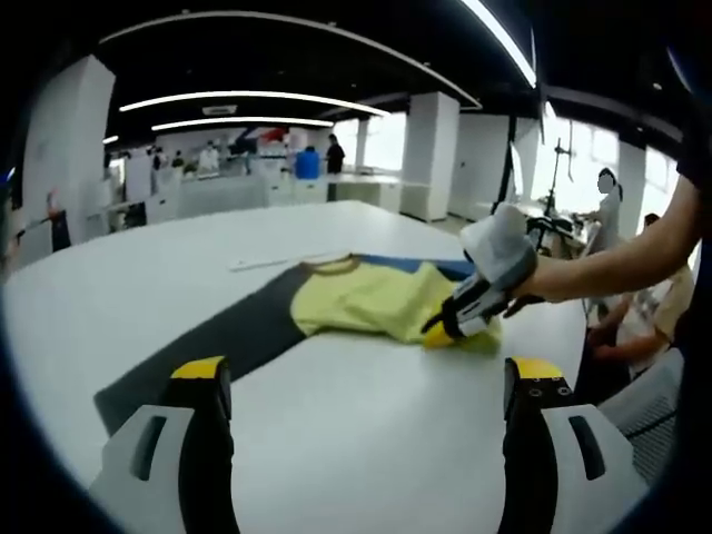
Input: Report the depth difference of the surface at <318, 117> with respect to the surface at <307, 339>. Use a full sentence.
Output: The surface at <318, 117> sits deeper in the scene than the surface at <307, 339>, by 5.20 metres.
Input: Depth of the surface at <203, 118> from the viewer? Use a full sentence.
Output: The z-distance from the camera to the surface at <203, 118> is 3.87 metres.
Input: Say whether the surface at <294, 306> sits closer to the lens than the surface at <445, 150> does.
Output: Yes
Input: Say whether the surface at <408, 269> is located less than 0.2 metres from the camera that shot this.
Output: No
